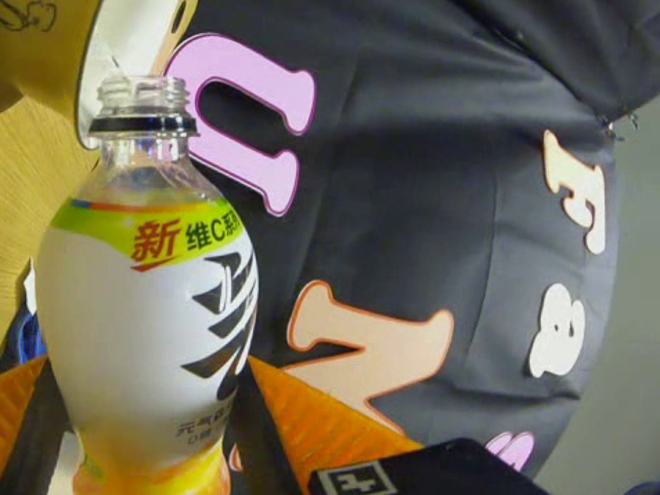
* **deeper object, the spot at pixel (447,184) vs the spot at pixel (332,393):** The spot at pixel (447,184)
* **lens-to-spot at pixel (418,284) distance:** 751 mm
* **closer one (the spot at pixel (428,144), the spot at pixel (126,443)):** The spot at pixel (126,443)
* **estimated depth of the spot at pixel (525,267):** 878 mm
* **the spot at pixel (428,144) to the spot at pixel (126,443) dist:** 841 mm
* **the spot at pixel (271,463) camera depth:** 93 mm
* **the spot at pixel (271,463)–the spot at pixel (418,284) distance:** 677 mm
